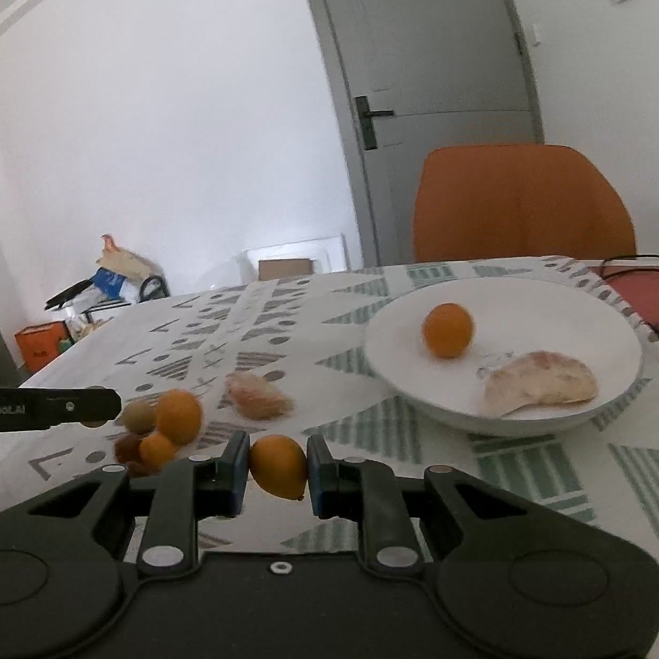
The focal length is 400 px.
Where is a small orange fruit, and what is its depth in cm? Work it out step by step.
Position in the image: (277, 466)
Edge pixels: (277, 435), (277, 497)
Apparent span = 497 − 435 = 62 px
Physical span ≈ 2.0 cm
Depth = focal length × physical span ÷ apparent span = 400 × 2.0 ÷ 62 = 12.9 cm
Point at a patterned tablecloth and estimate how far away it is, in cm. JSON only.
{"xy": [376, 426], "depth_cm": 24.4}
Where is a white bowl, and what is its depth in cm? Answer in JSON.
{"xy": [611, 335], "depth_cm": 21.4}
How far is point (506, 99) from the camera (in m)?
1.22
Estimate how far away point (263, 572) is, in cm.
5.4
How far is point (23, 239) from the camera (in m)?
2.10
